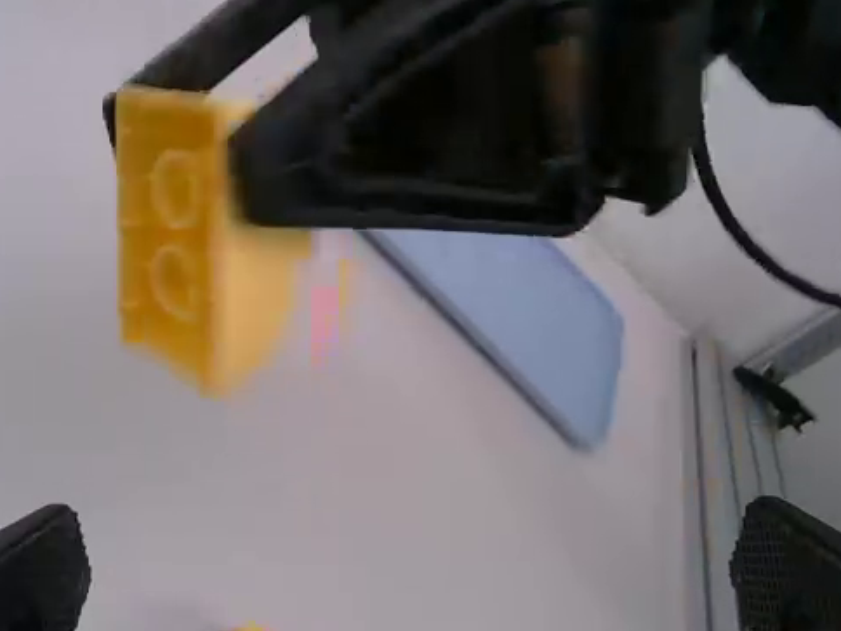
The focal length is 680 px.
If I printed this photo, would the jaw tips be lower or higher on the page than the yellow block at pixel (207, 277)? lower
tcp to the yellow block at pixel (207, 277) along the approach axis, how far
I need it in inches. 0.7 inches
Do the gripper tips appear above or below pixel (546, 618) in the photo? above
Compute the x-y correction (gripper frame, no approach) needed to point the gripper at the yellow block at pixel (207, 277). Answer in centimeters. left: 2.9 centimeters, up: 3.2 centimeters
